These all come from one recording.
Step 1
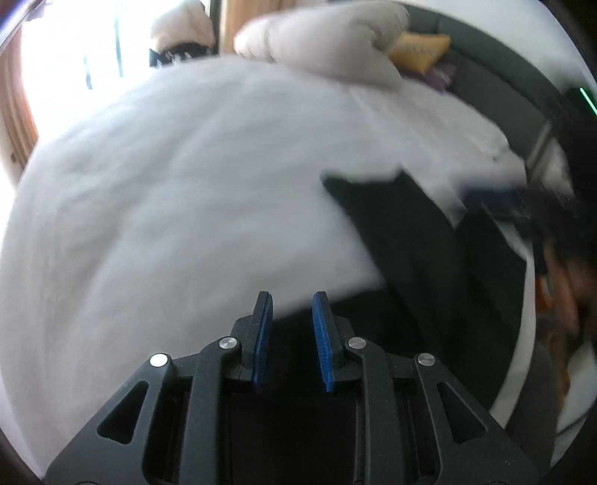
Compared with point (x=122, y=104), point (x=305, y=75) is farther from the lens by 11 in.
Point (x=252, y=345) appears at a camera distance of 3 in.
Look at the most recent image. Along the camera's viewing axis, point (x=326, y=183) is 11 in out.
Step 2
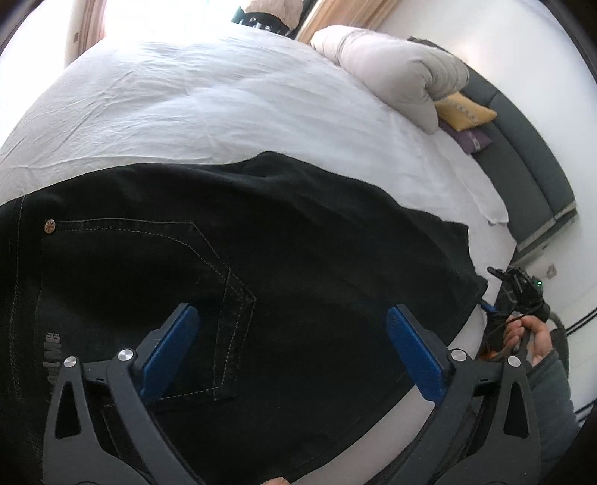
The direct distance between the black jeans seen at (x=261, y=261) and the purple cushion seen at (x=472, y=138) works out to 61 in.
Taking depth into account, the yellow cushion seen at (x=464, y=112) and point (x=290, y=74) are 49 in apart.
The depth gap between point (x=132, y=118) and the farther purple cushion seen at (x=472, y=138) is 32 in.
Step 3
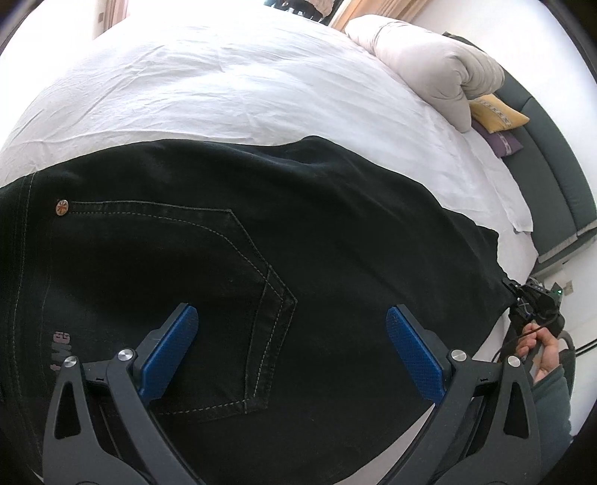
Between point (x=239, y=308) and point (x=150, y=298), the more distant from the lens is point (x=239, y=308).
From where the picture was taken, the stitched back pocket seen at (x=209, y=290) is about 5 in away.
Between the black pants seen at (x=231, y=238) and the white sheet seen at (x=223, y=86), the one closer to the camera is the black pants.
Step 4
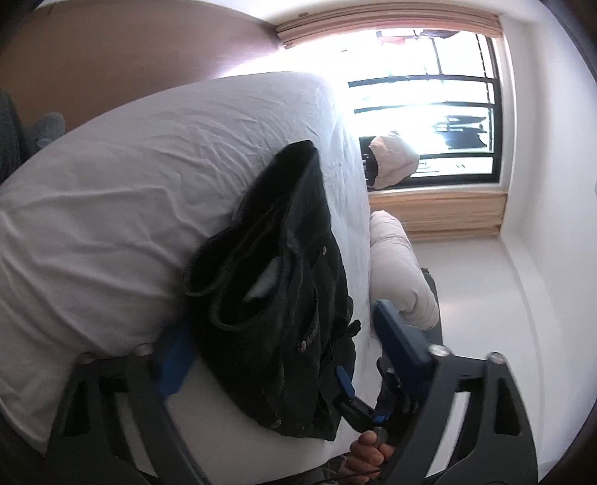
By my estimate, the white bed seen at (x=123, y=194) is 3 in from the camera.
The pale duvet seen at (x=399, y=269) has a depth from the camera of 49 in.
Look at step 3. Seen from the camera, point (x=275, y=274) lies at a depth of 6 in.
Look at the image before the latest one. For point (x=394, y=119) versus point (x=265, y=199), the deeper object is point (x=394, y=119).
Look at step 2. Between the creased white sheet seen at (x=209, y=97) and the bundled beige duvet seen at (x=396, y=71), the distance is 36 in.
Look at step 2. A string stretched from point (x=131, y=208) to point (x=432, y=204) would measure 21 in.
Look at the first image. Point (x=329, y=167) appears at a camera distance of 12 in.
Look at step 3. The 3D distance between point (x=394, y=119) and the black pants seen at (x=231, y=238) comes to 17 in.
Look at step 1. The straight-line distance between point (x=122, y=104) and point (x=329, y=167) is 25 in.
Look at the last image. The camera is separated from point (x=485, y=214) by 88 in.
